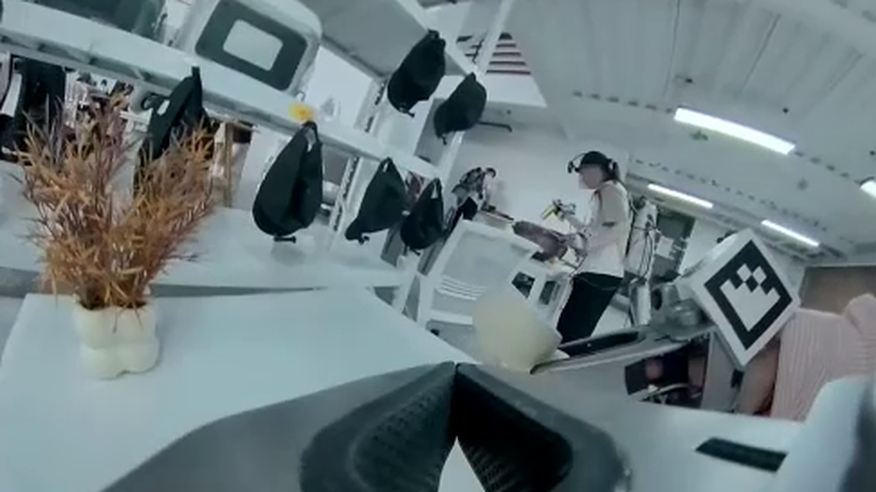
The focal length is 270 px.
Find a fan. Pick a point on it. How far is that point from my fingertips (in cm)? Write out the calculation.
Where the fingertips would meet: pixel (465, 359), depth ≈ 11.0 cm
Fan: pixel (512, 328), depth ≈ 18.1 cm
Forward = object depth − fingertip depth = 18.1 − 11.0 = 7.1 cm
Right of the fingertips ≈ 3.8 cm
Down from the fingertips ≈ 1.3 cm
Total distance = √(forward² + right² + down²) = √(7.1² + 3.8² + 1.3²) = 8.2 cm
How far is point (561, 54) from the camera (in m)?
2.422
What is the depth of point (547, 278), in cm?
152.1
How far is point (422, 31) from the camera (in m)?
0.732
